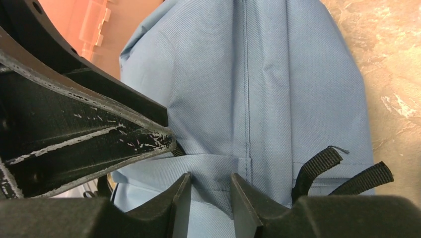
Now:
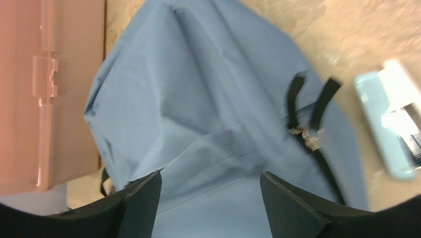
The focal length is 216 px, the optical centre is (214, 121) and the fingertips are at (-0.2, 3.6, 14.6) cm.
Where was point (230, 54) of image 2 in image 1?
[274, 71]
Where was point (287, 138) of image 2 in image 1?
[287, 204]
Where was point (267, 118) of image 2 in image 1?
[278, 169]
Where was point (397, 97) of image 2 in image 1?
out of view
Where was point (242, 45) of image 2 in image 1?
[292, 64]
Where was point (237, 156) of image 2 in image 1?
[226, 194]
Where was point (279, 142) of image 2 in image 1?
[278, 203]
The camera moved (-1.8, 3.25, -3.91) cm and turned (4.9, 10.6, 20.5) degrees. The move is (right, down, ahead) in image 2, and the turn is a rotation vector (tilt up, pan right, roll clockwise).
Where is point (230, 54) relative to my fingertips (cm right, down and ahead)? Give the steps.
In image 1: (274, 71)
Lens distortion: small
With the camera's turn undone = (274, 71) rotated by (-4.9, -10.6, -20.5) degrees = (216, 81)
Disparity in y = 81 - 54 = 27 px
Pixels from centre = 81 - 121 = -40 px
Depth = (focal length × move down - pixels from centre × move ahead) / disparity = (216 × 3.25 - (-40) × (-3.91)) / 27 = (702 - 156.4) / 27 = 545.6 / 27 = 20.2 cm
Right of the camera = (x - centre x) × depth / focal length = (230 - 214) × 20.2 / 216 = 1.5 cm
Down from the camera = (y - centre y) × depth / focal length = (54 - 121) × 20.2 / 216 = -6.3 cm
From the fingertips = (right, down, depth) - fingertips = (1.5, -6.3, 20.2) - (-0.2, 3.6, 14.6) = (1.7, -9.9, 5.6) cm
Would the fingertips close on that exact spot? no
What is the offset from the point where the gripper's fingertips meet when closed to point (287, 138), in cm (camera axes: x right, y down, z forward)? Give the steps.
In image 1: (287, 204)
Lens distortion: small
With the camera's turn undone = (287, 204) rotated by (-4.9, -10.6, -20.5) degrees = (274, 197)
Disparity in y = 197 - 138 = 59 px
Pixels from centre = 197 - 121 = 76 px
Depth = (focal length × move down - pixels from centre × move ahead) / disparity = (216 × 3.25 - 76 × (-3.91)) / 59 = (702 - (-297.16)) / 59 = 999.16 / 59 = 16.9 cm
Right of the camera = (x - centre x) × depth / focal length = (287 - 214) × 16.9 / 216 = 5.7 cm
Down from the camera = (y - centre y) × depth / focal length = (138 - 121) × 16.9 / 216 = 1.3 cm
From the fingertips = (right, down, depth) - fingertips = (5.7, 1.3, 16.9) - (-0.2, 3.6, 14.6) = (5.9, -2.3, 2.3) cm
Would the fingertips close on that exact spot? no
